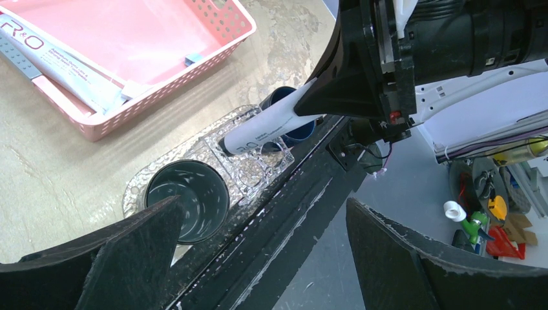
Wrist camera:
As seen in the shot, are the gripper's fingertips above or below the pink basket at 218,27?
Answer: In the shot, the gripper's fingertips are below the pink basket at 218,27.
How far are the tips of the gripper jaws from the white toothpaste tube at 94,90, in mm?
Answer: Looks like 310 mm.
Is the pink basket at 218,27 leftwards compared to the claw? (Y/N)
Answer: Y
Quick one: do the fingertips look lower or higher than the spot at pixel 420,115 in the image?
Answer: The fingertips are lower in the image.
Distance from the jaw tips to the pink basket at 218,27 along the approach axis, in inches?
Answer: About 15.5 in along the axis.
